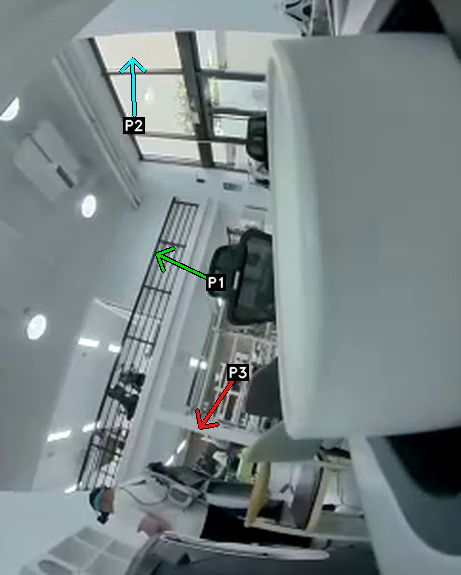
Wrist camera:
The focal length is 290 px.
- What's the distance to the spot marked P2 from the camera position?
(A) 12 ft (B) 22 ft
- (A) 12 ft
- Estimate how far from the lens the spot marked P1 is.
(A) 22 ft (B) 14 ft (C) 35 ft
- (A) 22 ft
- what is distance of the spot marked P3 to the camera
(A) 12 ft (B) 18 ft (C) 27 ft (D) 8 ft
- (B) 18 ft
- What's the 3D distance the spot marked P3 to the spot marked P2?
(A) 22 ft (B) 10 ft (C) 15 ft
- (A) 22 ft
